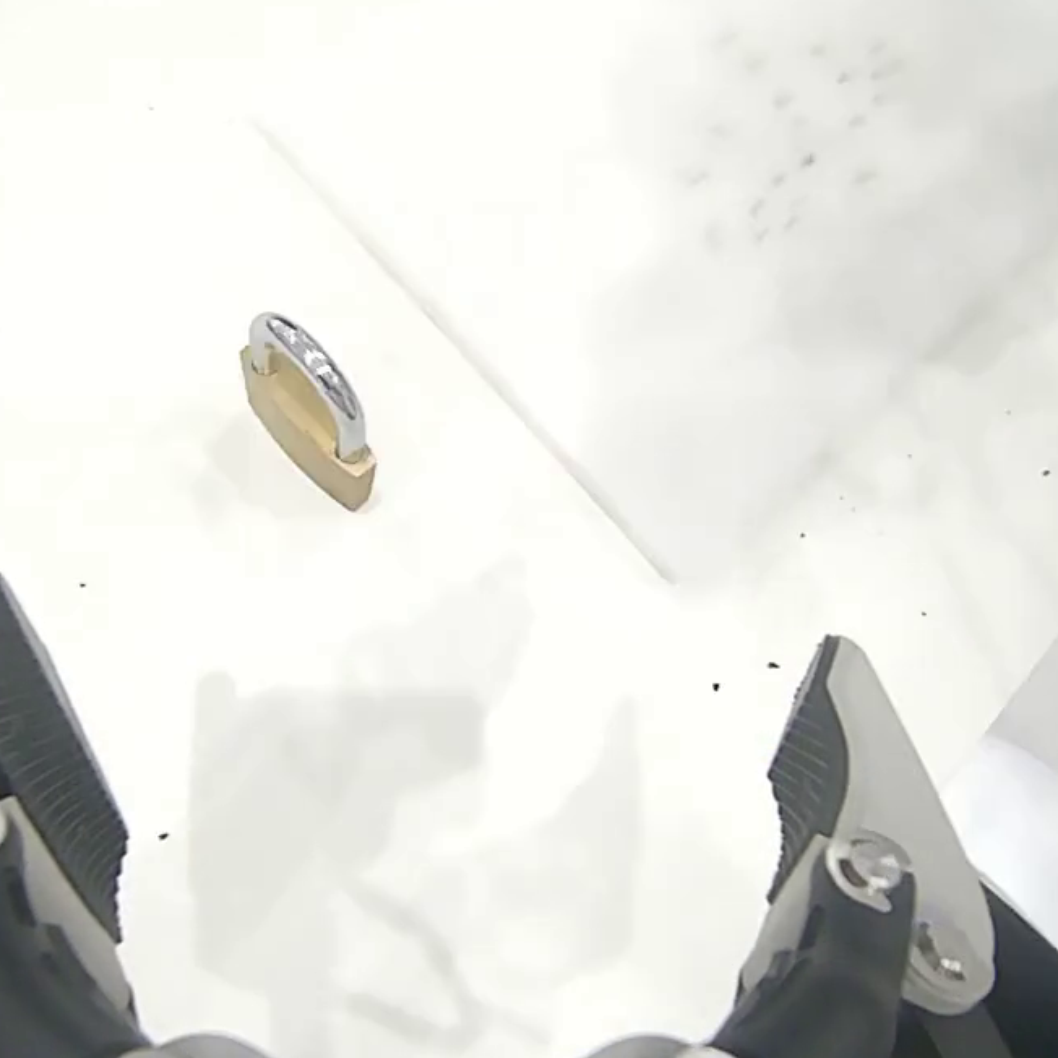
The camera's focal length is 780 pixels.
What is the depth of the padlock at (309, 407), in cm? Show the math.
Real span ~ 5.1 cm
Opposite edges: (250, 328), (371, 489)
Span in pixels = sqrt((371 - 250)**2 + (489 - 328)**2) = 201 px
Depth = focal length * real span / span in pixels = 780 * 5.1 / 201 = 19.8 cm
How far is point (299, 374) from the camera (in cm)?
19.0
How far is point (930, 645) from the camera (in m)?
0.25
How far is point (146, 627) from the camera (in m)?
0.22
